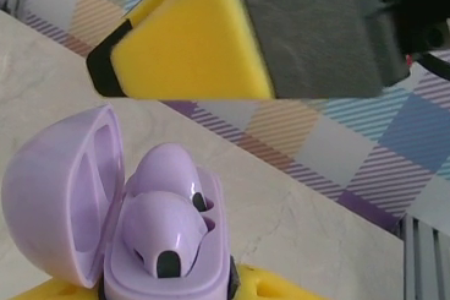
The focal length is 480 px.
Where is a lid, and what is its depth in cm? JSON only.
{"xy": [62, 187], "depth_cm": 6.8}
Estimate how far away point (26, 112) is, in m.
0.589
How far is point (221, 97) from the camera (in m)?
0.118
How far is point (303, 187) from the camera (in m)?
0.664
